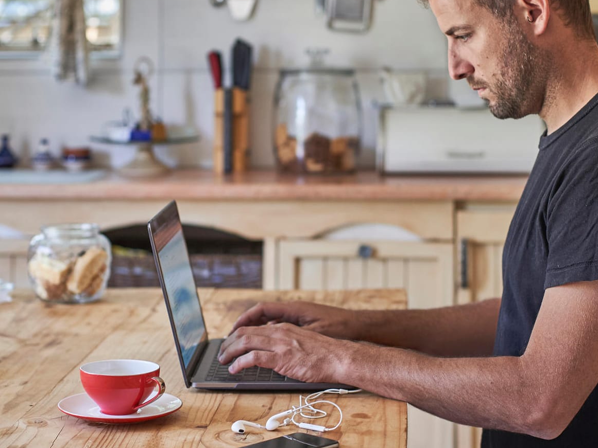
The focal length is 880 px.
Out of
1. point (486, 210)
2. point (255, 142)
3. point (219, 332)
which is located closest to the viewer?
point (219, 332)

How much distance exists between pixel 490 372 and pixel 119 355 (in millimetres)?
549

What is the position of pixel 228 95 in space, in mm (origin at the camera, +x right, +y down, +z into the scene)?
(-242, -442, 3045)

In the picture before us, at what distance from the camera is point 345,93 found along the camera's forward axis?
3.03 meters

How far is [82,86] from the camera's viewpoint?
3.31 m

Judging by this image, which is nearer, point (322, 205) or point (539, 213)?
point (539, 213)

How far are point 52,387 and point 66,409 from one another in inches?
5.0

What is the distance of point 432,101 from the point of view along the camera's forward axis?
2.92 metres

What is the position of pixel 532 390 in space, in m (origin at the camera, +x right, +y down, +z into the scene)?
(0.27, 0.20, 1.02)

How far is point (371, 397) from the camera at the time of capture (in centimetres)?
111

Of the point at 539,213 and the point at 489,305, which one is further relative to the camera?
the point at 489,305

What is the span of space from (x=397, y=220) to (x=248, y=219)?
44 centimetres

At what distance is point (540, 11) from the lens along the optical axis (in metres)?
1.18

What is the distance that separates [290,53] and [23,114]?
3.36ft

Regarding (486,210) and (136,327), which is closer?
(136,327)

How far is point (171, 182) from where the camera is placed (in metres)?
2.66

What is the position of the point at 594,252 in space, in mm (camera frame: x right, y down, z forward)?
(337, 32, 992)

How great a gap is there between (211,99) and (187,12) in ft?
1.08

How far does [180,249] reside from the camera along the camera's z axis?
138 cm

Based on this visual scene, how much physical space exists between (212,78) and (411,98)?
0.75 m

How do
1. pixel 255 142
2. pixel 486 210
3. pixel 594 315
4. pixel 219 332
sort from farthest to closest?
pixel 255 142 → pixel 486 210 → pixel 219 332 → pixel 594 315

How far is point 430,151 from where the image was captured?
2.89 m

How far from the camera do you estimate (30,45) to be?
337 centimetres
